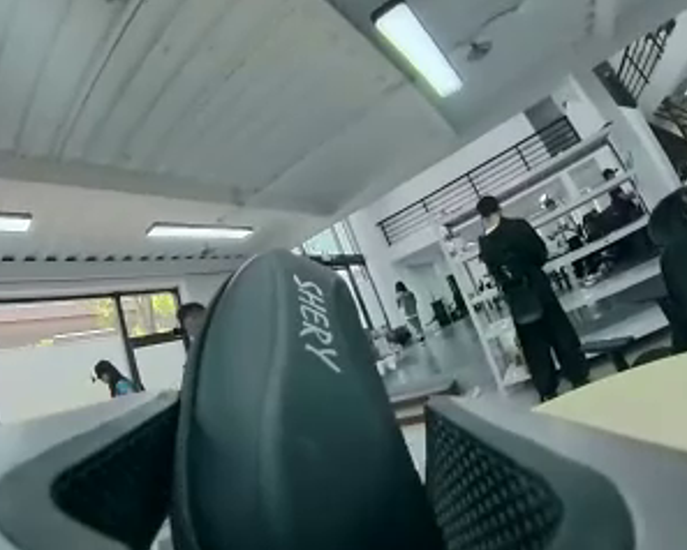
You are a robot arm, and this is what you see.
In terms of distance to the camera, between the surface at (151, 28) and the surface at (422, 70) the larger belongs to the surface at (422, 70).
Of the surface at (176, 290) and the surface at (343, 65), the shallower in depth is the surface at (343, 65).
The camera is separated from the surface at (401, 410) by 3.93 m.
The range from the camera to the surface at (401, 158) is 4.07 m.
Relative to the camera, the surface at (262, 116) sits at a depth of 2.40 m.
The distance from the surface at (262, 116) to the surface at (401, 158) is 2.14 m.
